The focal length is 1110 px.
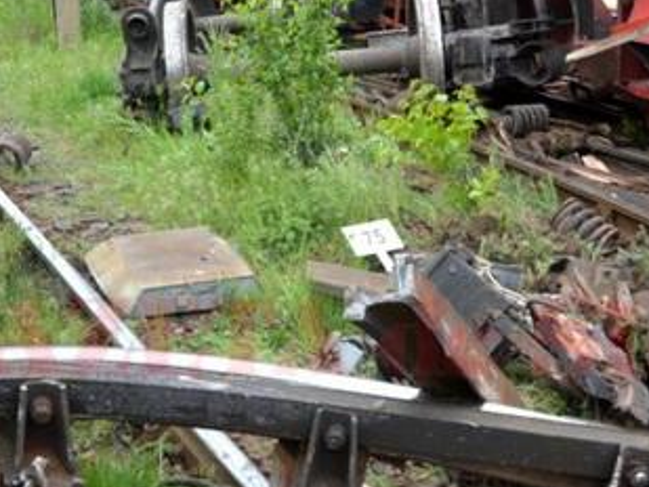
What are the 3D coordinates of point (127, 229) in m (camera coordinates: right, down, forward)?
(-0.99, -0.07, 5.60)

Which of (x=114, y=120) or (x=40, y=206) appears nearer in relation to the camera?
(x=40, y=206)

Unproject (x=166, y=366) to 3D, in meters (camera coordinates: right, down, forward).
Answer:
(-0.34, 0.27, 2.43)

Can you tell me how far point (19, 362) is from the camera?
2310mm

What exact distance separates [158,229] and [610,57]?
3.35m

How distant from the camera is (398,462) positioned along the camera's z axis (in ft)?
9.49

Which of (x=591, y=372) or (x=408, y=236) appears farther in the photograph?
(x=408, y=236)

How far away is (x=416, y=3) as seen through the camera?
7.08 metres

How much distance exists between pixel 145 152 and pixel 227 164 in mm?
1064

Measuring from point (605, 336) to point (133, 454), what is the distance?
4.86 ft

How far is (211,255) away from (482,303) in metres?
1.67

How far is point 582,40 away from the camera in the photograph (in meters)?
7.28

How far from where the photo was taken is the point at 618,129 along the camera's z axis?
303 inches

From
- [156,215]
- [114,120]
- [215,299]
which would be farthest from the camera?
[114,120]

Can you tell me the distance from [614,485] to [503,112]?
17.7 feet

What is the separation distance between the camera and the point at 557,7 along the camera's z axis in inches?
310

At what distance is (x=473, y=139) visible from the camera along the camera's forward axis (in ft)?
23.6

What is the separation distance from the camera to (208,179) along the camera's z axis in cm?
590

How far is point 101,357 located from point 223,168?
3603mm

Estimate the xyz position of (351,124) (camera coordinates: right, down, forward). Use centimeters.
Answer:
(17, -73, 680)

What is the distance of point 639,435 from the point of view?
8.33 ft

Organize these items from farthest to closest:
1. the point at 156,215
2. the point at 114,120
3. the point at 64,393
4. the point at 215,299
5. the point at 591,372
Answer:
1. the point at 114,120
2. the point at 156,215
3. the point at 215,299
4. the point at 591,372
5. the point at 64,393

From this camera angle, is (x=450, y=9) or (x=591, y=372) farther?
(x=450, y=9)
